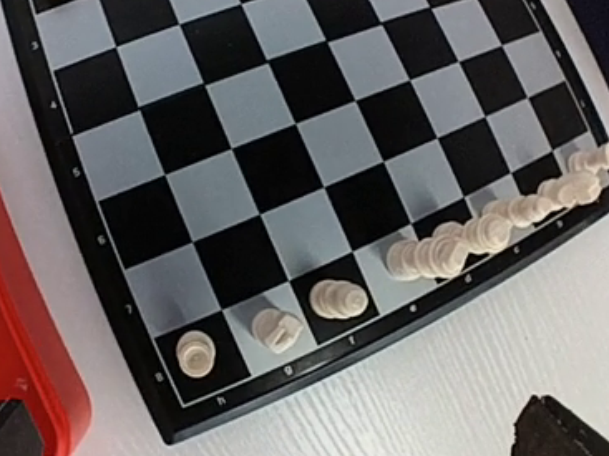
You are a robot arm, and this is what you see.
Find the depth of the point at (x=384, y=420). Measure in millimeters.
266 mm.
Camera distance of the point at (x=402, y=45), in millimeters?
270 mm.
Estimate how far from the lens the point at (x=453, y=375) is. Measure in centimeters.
27.6 cm.
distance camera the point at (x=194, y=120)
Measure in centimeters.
24.5 cm.
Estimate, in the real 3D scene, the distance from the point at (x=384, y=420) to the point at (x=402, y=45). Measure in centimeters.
18.5 cm.
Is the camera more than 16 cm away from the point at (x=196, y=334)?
Yes.
